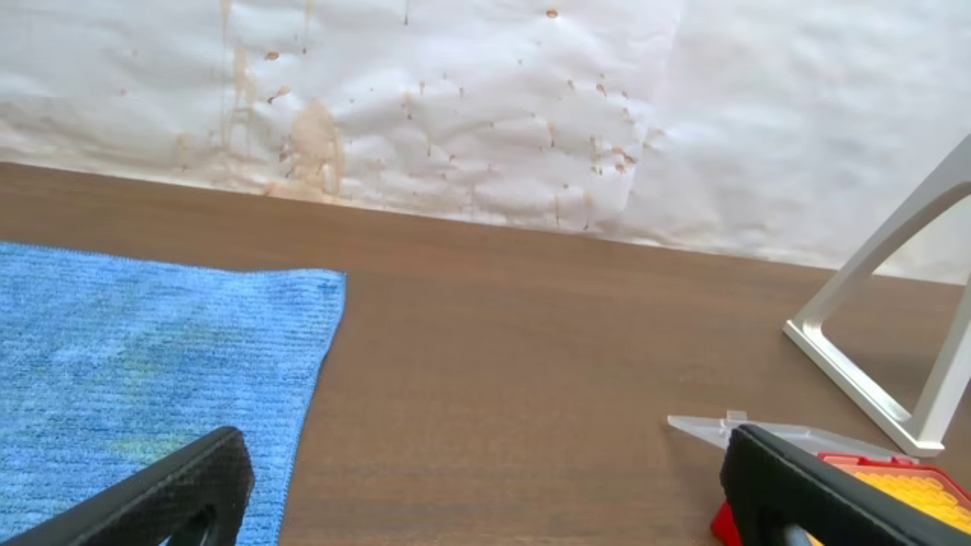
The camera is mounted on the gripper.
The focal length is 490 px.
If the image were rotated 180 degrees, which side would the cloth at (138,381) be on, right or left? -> right
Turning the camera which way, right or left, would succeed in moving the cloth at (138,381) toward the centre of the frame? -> left
